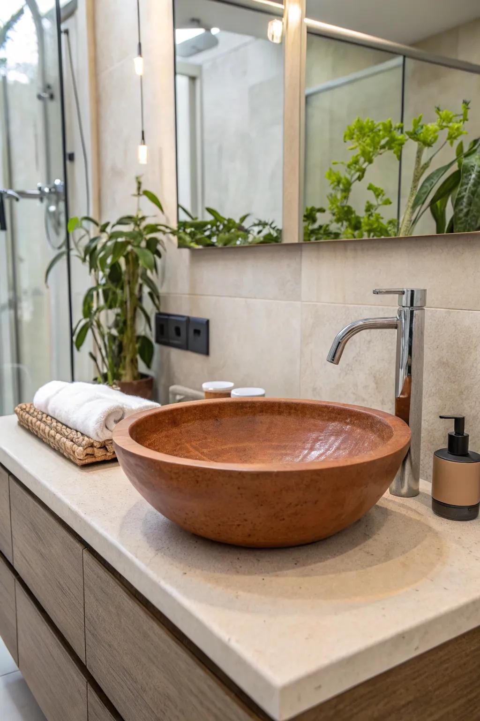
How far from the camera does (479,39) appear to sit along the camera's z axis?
905mm

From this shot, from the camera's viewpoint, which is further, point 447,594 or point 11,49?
point 11,49

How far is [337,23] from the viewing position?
3.72 feet

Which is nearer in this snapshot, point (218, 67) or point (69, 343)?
point (218, 67)

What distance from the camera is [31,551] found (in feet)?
3.62

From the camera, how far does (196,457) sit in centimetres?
96

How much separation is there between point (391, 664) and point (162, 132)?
155 centimetres

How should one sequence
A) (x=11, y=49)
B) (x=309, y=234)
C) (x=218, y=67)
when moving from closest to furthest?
(x=309, y=234) → (x=218, y=67) → (x=11, y=49)

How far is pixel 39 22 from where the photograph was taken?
6.12ft

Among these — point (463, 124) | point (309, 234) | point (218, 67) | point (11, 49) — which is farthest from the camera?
point (11, 49)

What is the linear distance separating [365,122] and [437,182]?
0.63ft

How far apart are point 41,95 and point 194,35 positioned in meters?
0.60

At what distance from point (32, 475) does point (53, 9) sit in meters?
1.49

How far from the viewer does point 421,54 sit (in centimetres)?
98

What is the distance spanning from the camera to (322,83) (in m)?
1.19

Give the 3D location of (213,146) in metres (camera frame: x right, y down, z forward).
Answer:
(-0.07, -0.53, 1.56)

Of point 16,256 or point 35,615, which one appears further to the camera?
point 16,256

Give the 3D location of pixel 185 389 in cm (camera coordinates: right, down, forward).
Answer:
(-14, 8, 163)

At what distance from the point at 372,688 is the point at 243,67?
129cm

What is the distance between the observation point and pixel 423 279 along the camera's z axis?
103 cm

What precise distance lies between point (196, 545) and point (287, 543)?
118mm

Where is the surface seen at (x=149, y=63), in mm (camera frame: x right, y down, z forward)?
(-259, -851, 1788)

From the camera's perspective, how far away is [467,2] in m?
0.92
